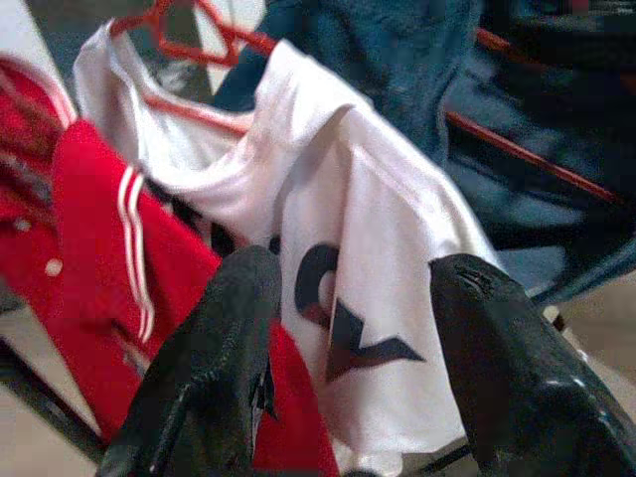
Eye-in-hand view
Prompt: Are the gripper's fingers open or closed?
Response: The fingers are open, with a wide gap between them.

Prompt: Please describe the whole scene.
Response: Several garments are hanging close together, including a white one with black printing, a red one with white stripes and some dark blue ones. Two black gripper fingers reach in from the bottom of the view. The picture is somewhat blurry.

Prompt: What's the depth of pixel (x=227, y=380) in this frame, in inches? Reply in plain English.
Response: It's 2.4 in away.

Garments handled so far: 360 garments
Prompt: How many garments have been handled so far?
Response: So far, 360 garments have been handled.

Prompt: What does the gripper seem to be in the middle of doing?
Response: It seems to be handling clothes that are on hangers.

